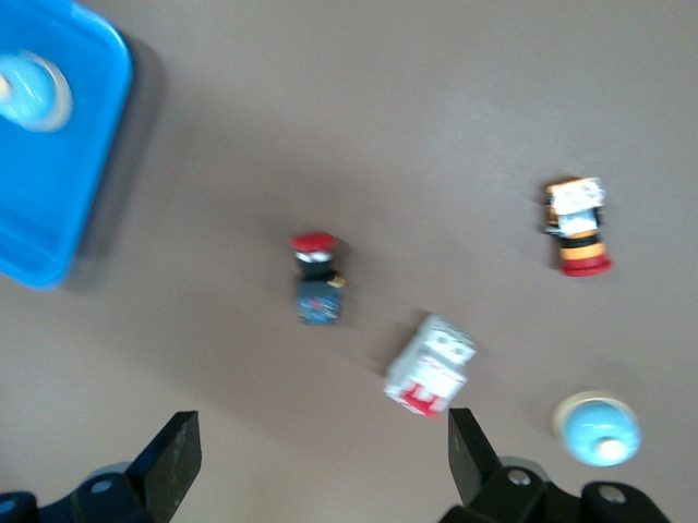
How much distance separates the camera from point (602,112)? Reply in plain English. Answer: About 13.1 inches from the camera.
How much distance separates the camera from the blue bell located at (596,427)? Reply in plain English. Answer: About 14.2 inches from the camera.
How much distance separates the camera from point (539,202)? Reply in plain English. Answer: About 14.0 inches from the camera.
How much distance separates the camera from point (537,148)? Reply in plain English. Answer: About 13.6 inches from the camera.
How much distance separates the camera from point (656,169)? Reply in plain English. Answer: About 13.2 inches from the camera.
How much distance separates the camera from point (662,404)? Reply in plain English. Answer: About 15.0 inches from the camera.
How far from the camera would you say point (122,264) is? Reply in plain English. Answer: Somewhere near 16.8 inches.
